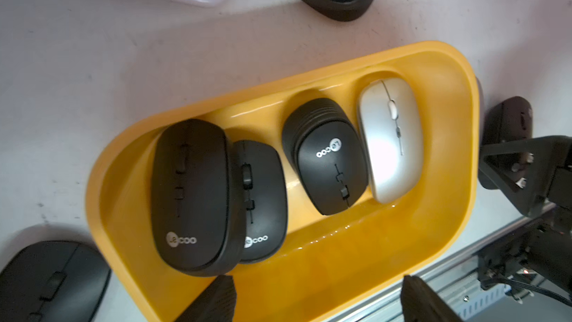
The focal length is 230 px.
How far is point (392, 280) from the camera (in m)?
0.192
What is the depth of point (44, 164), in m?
0.152
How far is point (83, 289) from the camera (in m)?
0.160
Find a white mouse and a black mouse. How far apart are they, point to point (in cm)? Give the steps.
White mouse: at (388, 115), depth ≈ 19.5 cm
Black mouse: at (323, 149), depth ≈ 17.4 cm
Offset across the image ≈ 6.1 cm
Depth offset = 19.5 - 17.4 = 2.1 cm
Straight-line distance = sqrt(offset across the image^2 + depth offset^2) = sqrt(6.1^2 + 2.1^2) = 6.5 cm
